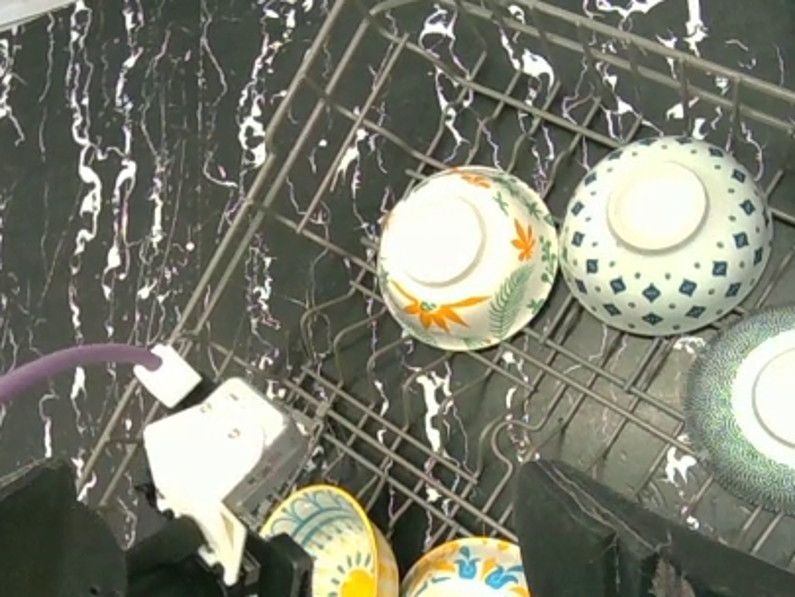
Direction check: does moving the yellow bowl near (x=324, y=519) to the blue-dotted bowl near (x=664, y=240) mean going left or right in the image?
right

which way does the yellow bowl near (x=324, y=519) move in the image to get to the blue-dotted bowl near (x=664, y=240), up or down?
up

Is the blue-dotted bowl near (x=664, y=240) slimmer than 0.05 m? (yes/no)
No.

